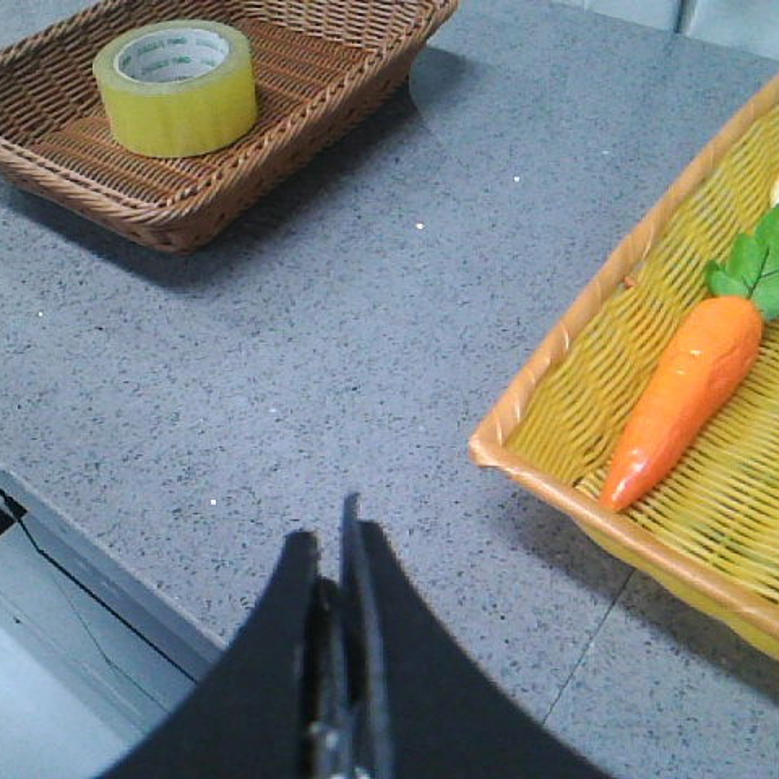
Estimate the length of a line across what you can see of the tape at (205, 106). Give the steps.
Real span ~ 10.3 cm
Edges: (103, 99), (253, 78)
Span in pixels = sqrt((253 - 103)**2 + (99 - 78)**2) = 151 px
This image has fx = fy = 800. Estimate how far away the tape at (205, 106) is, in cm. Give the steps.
Depth = focal length * real span / span in pixels = 800 * 10.3 / 151 = 54.6 cm
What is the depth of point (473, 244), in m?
0.514
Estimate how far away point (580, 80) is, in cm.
64.0
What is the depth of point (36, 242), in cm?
53.6
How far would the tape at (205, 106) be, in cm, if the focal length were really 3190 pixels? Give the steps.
Depth = focal length * real span / span in pixels = 3190 * 10.3 / 151 = 217.6 cm
